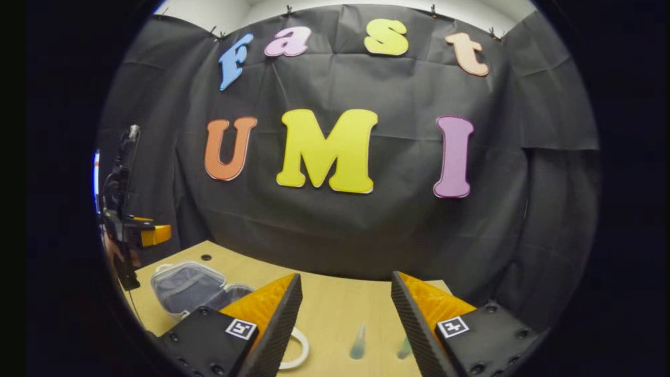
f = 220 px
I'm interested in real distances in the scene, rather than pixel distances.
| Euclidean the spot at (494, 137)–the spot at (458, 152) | 178 millimetres. |
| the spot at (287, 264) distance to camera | 826 millimetres. |
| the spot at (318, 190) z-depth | 759 millimetres. |
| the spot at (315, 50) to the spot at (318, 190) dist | 641 millimetres. |
